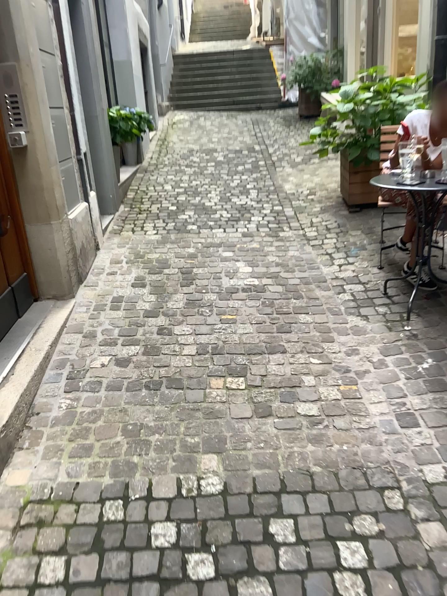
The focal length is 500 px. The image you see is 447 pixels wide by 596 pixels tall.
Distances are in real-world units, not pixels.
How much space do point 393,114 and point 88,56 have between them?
2650 mm

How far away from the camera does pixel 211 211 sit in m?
4.65

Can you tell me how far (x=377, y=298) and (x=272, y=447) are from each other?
1.44 metres

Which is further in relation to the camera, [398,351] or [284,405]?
[398,351]

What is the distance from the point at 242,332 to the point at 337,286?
845mm

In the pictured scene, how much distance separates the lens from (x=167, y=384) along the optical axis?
2338mm

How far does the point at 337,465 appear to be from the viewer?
6.15ft

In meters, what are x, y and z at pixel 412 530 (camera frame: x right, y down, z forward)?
(0.62, 0.78, 1.63)

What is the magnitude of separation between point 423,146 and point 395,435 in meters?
1.59

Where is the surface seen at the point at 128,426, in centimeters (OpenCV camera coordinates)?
(-39, 56, 208)

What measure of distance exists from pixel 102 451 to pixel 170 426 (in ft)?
0.95

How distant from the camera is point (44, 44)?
2.88 metres

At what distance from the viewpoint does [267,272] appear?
344 centimetres

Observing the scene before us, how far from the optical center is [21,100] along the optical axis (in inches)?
108

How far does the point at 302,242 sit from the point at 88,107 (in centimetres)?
215

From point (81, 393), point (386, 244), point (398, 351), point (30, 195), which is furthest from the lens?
point (386, 244)

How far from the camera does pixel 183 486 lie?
5.88 ft

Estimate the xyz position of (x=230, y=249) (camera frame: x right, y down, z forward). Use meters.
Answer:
(0.06, -0.33, 3.84)

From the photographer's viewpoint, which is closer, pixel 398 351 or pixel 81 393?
pixel 81 393

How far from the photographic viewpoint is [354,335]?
2.69 metres

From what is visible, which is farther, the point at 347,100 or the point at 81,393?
the point at 347,100

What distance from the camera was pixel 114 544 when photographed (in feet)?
5.21

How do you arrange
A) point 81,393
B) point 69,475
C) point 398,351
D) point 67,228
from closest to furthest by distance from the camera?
point 69,475, point 81,393, point 398,351, point 67,228
